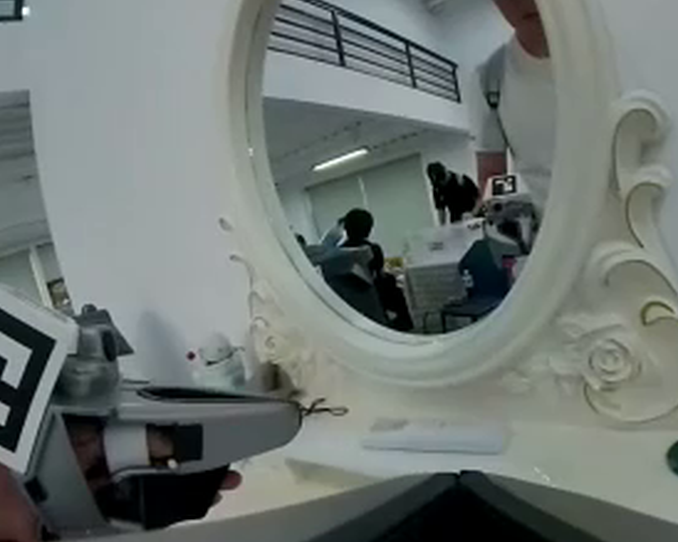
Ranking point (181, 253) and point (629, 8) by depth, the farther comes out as point (181, 253).
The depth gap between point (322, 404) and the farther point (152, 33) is 106mm.
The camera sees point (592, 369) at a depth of 289mm.
